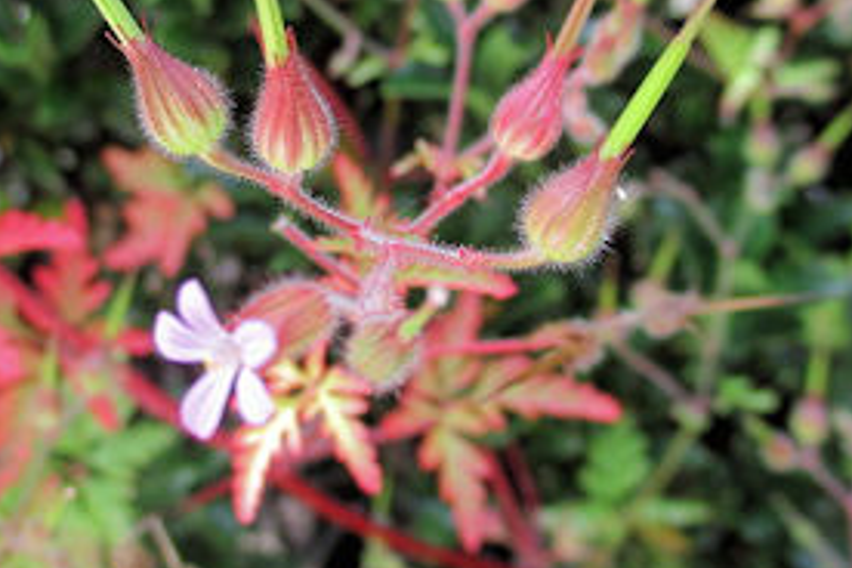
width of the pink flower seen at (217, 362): 11 millimetres
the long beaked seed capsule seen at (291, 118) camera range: 112 millimetres
